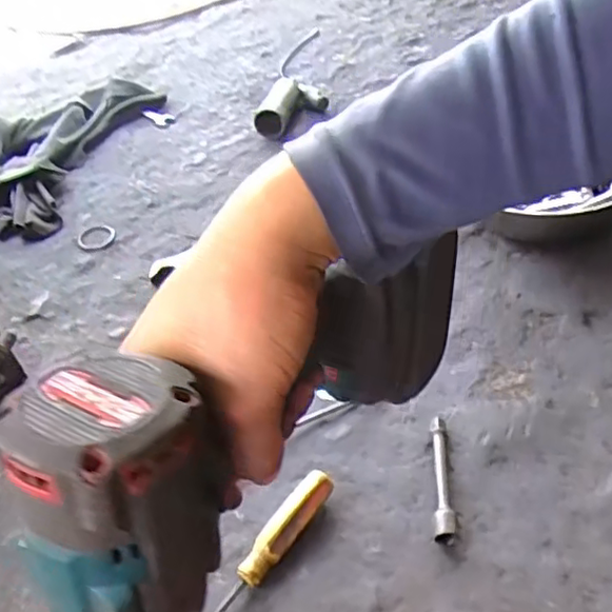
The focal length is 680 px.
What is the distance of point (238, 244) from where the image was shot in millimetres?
250

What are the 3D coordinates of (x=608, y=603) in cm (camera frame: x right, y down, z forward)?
(24.4, 24.0, 53.4)

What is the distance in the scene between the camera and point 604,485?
606mm

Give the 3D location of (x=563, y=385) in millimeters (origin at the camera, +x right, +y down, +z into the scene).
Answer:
(269, 83, 695)

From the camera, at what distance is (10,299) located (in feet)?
3.067

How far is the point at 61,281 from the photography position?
95.7 cm

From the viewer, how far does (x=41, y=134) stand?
121.0 centimetres

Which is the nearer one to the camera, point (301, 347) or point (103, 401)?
point (103, 401)

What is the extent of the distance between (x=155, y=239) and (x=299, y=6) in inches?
32.80

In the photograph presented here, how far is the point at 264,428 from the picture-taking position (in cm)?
26.0

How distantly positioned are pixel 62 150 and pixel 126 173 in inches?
4.59

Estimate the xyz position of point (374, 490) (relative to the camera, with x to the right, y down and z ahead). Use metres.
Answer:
(0.065, 0.175, 0.638)

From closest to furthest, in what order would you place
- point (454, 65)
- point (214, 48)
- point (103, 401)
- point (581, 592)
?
point (103, 401)
point (454, 65)
point (581, 592)
point (214, 48)

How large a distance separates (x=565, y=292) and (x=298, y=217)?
0.615 m

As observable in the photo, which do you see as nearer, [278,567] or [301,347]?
[301,347]

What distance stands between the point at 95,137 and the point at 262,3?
2.133 ft

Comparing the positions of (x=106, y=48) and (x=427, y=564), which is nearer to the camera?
(x=427, y=564)

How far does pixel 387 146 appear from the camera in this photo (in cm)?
24.7

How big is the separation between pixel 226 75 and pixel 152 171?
33.2cm

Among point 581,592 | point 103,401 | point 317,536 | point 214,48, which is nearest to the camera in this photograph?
point 103,401

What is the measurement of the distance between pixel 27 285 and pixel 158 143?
371mm

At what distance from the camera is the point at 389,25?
4.823 ft

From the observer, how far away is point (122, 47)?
153.2 cm
